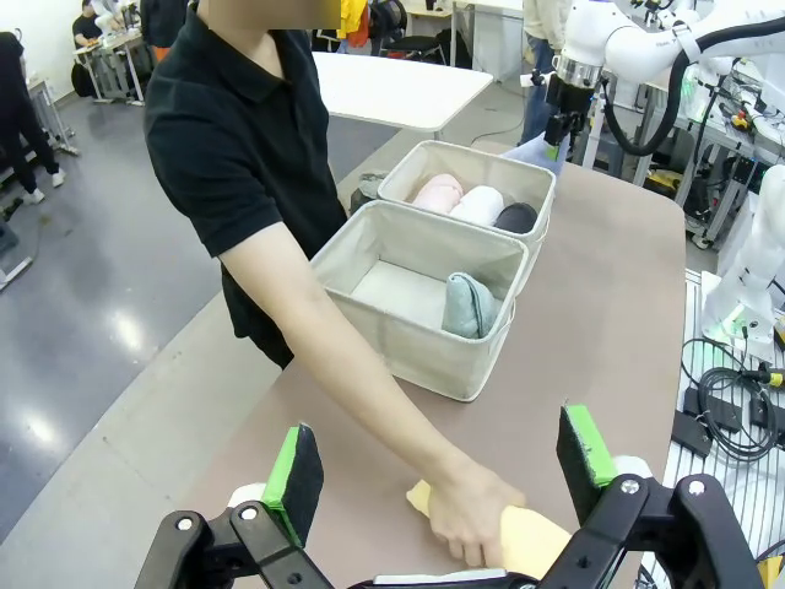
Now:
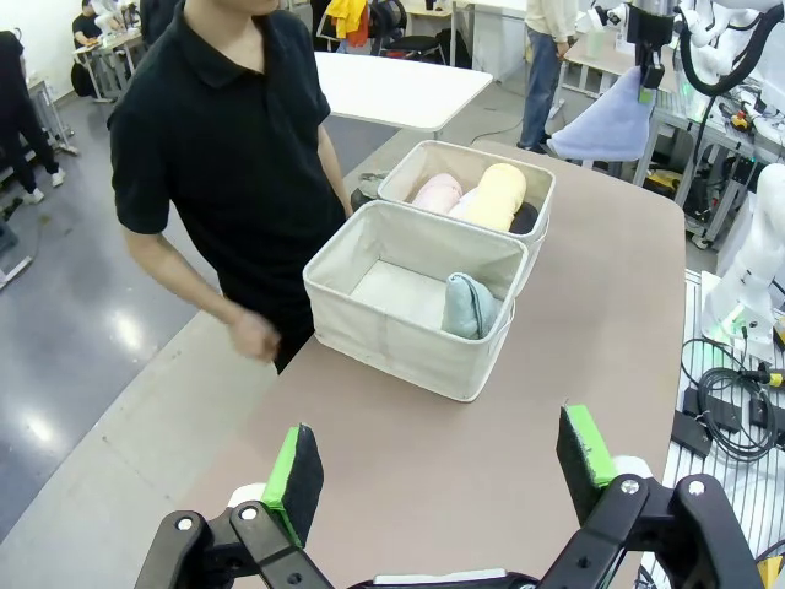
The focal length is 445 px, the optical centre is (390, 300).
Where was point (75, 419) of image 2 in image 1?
[76, 419]
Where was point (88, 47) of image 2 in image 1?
[89, 47]
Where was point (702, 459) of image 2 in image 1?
[702, 459]
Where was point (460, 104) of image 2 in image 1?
[460, 105]
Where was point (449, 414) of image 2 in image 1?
[449, 413]
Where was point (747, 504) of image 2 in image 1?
[747, 504]
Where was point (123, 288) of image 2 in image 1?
[123, 289]
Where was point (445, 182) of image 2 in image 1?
[446, 182]
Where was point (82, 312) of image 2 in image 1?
[83, 312]
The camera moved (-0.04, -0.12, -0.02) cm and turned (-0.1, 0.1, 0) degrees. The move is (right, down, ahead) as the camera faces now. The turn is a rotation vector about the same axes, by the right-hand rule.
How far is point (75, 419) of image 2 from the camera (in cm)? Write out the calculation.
Match in image 1: (76, 419)
Lens distortion: too large to triangulate
Estimated depth: about 153.5 cm
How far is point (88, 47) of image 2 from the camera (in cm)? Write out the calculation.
Match in image 1: (89, 47)
Lens distortion: too large to triangulate
Estimated depth: about 323.4 cm
